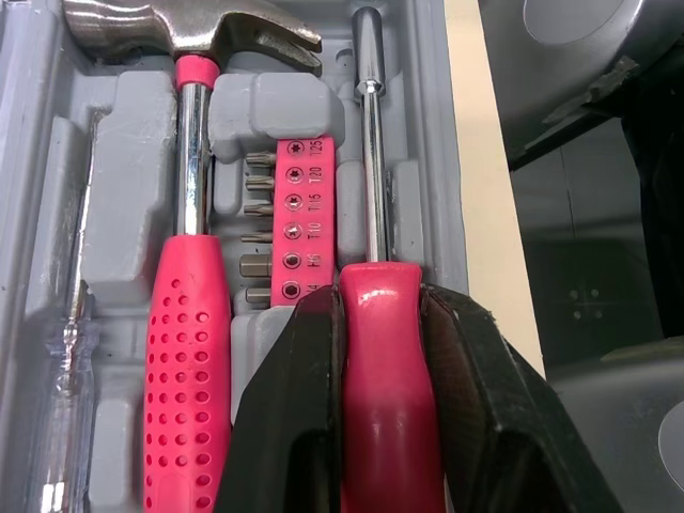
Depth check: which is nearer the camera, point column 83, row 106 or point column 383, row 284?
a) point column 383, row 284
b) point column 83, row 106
a
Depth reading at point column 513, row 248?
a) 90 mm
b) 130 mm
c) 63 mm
b
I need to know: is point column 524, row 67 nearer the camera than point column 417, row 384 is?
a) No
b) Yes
a
